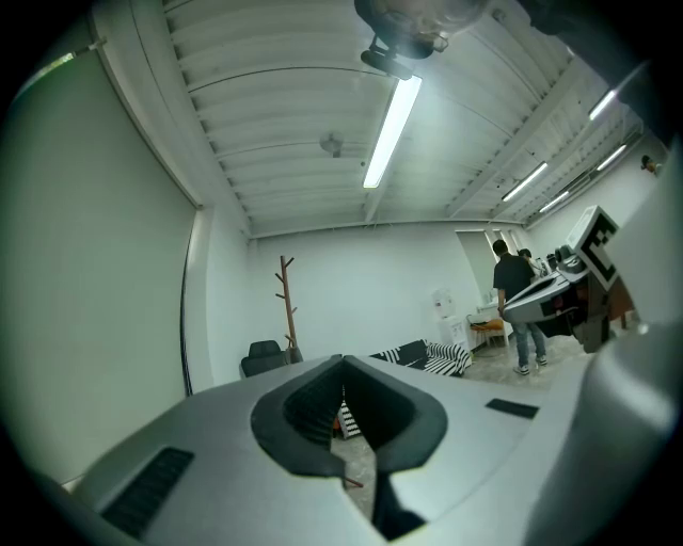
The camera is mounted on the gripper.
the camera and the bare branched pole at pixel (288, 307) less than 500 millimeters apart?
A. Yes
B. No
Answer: B
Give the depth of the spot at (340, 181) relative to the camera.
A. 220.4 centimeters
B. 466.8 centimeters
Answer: A
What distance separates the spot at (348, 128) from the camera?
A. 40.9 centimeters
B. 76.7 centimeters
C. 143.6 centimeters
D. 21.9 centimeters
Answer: C
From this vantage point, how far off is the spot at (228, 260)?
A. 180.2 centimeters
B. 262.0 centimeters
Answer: A
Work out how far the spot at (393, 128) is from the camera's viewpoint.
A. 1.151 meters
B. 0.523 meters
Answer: A
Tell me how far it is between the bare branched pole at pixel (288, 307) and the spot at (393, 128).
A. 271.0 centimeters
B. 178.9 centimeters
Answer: B
